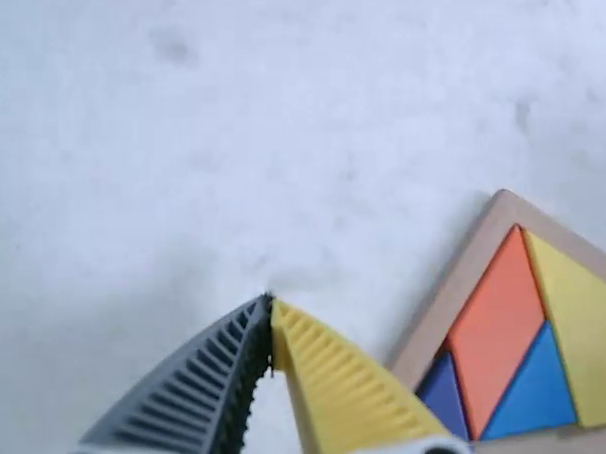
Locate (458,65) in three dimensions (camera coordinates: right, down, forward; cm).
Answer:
(6.4, -6.6, 18.8)

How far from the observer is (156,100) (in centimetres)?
17.9

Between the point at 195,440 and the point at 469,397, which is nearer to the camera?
the point at 195,440

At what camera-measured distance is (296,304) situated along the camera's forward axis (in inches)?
6.41

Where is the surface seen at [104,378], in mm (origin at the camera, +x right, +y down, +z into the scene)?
(-68, 52, 154)

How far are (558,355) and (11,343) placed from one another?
187 millimetres

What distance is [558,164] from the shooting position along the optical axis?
0.590ft

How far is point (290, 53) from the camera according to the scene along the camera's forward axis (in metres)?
0.19

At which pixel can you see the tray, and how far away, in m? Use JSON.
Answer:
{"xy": [456, 281], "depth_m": 0.159}

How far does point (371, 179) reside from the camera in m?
0.17

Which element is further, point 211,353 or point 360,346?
point 360,346

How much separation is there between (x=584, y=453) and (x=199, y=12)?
0.22 meters

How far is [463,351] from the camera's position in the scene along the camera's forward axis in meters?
0.15

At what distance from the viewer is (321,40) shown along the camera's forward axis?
18.8cm

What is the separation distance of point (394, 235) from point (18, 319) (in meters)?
0.14

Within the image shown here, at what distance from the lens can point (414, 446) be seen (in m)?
0.08

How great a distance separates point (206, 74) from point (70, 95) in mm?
54

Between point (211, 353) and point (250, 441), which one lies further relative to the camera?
point (250, 441)
